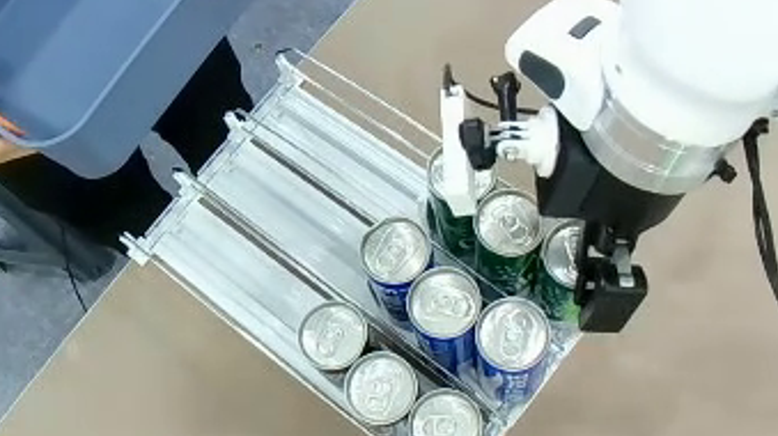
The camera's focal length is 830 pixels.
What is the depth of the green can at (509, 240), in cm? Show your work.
True size ≈ 4.6 cm
Endpoints: (476, 240), (540, 240)
Size in the image = 540 - 476 = 64 px
Depth = focal length * true size / size in the image = 830 * 4.6 / 64 = 59.7 cm
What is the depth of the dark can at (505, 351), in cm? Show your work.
True size ≈ 4.7 cm
Endpoints: (478, 351), (547, 351)
Size in the image = 547 - 478 = 69 px
Depth = focal length * true size / size in the image = 830 * 4.7 / 69 = 56.5 cm
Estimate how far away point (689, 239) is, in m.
0.67
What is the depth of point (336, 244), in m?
0.74
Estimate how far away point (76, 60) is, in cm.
61.7
